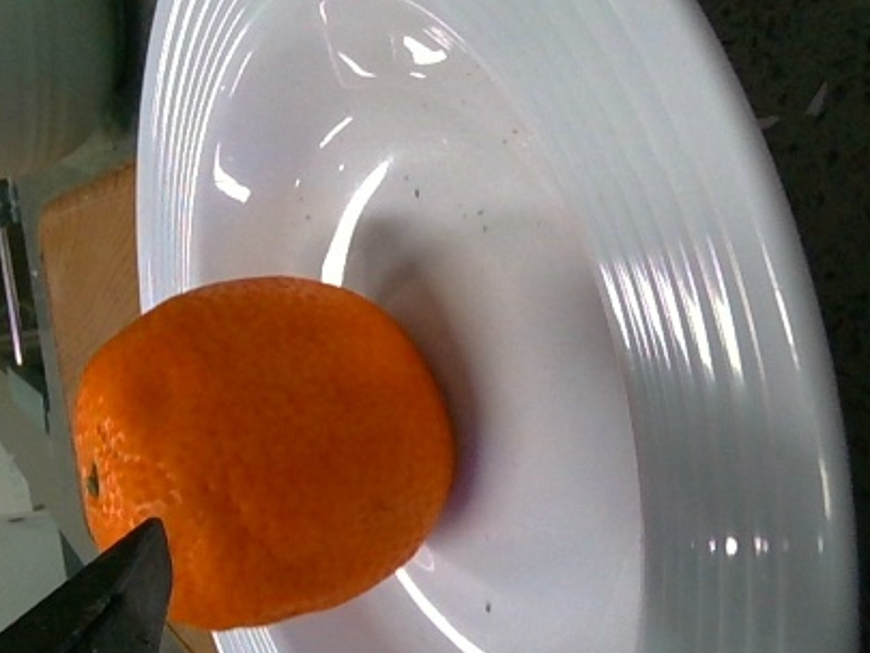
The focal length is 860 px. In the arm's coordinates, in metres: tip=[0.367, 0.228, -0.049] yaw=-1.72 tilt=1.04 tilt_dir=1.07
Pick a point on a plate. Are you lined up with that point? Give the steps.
Plate: pixel (443, 93)
Spot straight below the gripper: (740, 476)
Error right in the picture ≈ -0.060 m
Error up in the picture ≈ 0.055 m
Picture right, in the arm's axes = (cos(yaw), sin(yaw)) = (cos(-1.72), sin(-1.72)) = (-0.149, -0.989)
Picture up, in the arm's axes = (-sin(yaw), cos(yaw)) = (0.989, -0.149)
Move = error right * picture right + error up * picture up = -0.060 * (-0.149, -0.989) + 0.055 * (0.989, -0.149) = (0.063, 0.051) m
Target = tip + move = (0.367, 0.228) + (0.063, 0.051) = (0.430, 0.279) m
Length of the move = sqrt(0.063^2 + 0.051^2) = 0.081 m
Lined up (within 0.02 m)? 0.081 >= 0.02, so no
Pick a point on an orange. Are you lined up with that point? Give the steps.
Orange: pixel (263, 415)
Spot straight below the gripper: (740, 476)
Error right in the picture ≈ -0.061 m
Error up in the picture ≈ 0.000 m
Picture right, in the arm's axes = (cos(yaw), sin(yaw)) = (cos(-1.72), sin(-1.72)) = (-0.149, -0.989)
Picture up, in the arm's axes = (-sin(yaw), cos(yaw)) = (0.989, -0.149)
Move = error right * picture right + error up * picture up = -0.061 * (-0.149, -0.989) + 0.000 * (0.989, -0.149) = (0.009, 0.060) m
Target = tip + move = (0.367, 0.228) + (0.009, 0.060) = (0.376, 0.288) m
Length of the move = sqrt(0.009^2 + 0.060^2) = 0.061 m
Lined up (within 0.02 m)? 0.061 >= 0.02, so no
